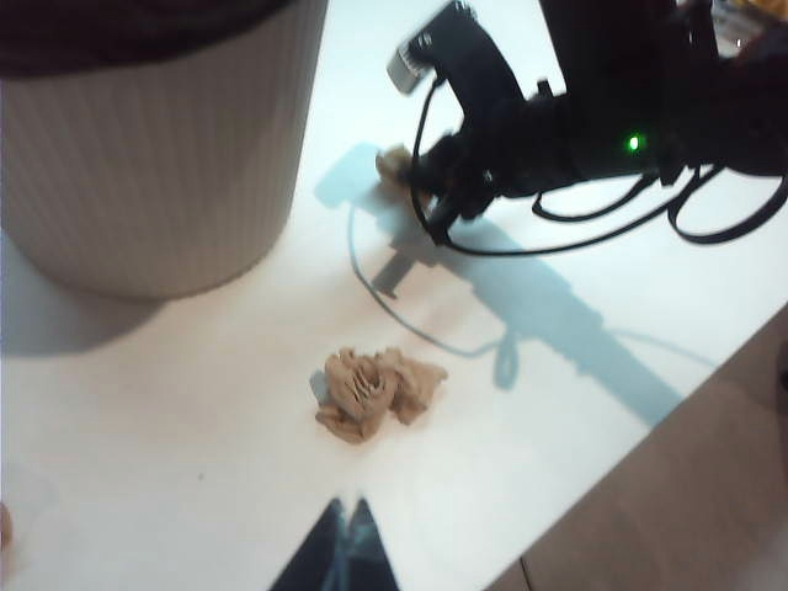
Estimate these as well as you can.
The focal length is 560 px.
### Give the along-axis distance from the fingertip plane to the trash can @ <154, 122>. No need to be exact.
17cm

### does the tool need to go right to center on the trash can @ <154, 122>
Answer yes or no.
no

